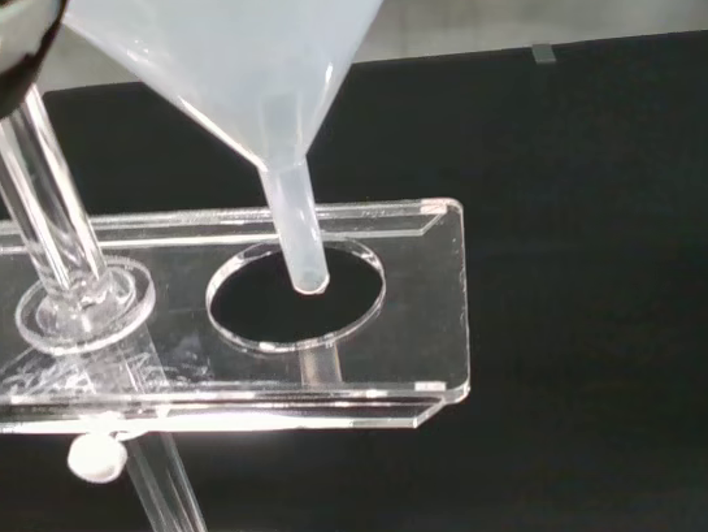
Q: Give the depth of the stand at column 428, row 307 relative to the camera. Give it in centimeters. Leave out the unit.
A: 18.9
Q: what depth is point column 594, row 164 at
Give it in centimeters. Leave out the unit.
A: 58.5
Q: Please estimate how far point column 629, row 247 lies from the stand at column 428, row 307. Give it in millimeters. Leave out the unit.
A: 351
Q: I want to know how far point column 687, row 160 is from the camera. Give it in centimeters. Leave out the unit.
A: 57.5
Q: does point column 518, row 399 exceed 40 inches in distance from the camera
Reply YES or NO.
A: NO
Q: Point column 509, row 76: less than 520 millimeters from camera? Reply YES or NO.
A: NO
